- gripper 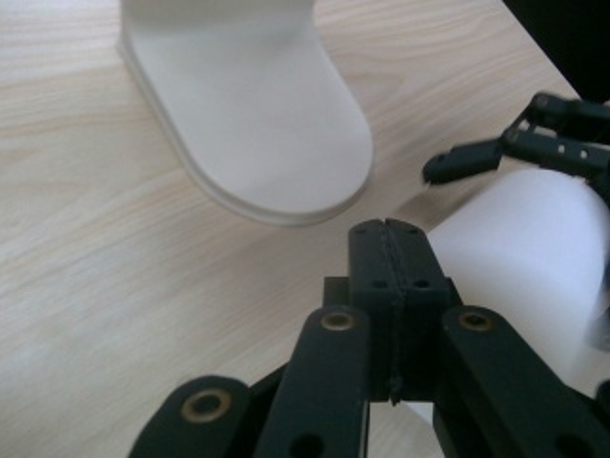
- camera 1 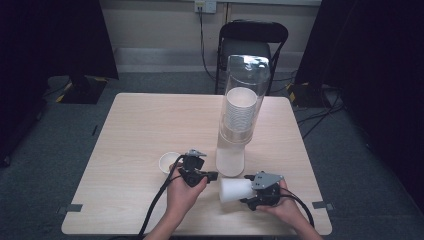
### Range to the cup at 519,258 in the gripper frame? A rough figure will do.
approximately 12 cm

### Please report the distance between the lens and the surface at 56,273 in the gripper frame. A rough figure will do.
approximately 16 cm

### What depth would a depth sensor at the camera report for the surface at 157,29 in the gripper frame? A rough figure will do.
approximately 20 cm

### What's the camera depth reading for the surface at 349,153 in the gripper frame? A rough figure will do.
approximately 22 cm

